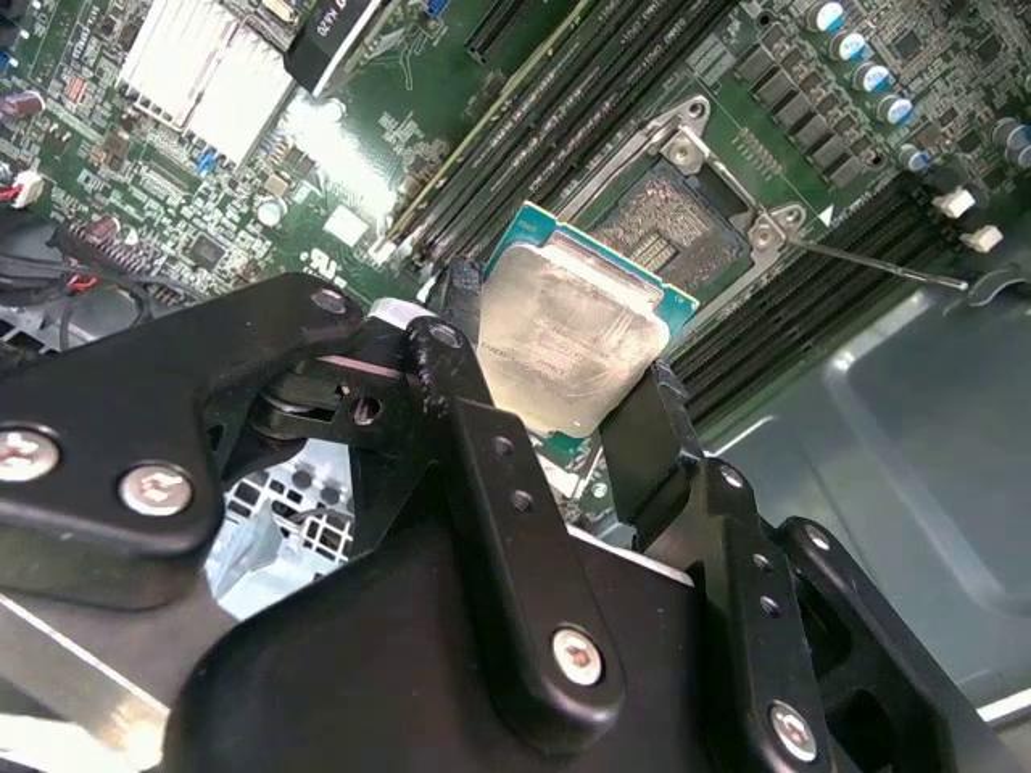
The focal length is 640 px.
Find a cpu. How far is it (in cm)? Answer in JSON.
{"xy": [567, 342], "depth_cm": 14.3}
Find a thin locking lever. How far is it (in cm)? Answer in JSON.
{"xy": [878, 263], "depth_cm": 23.7}
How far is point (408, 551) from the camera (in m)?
0.073
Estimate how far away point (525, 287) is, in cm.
13.7
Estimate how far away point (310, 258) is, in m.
0.250
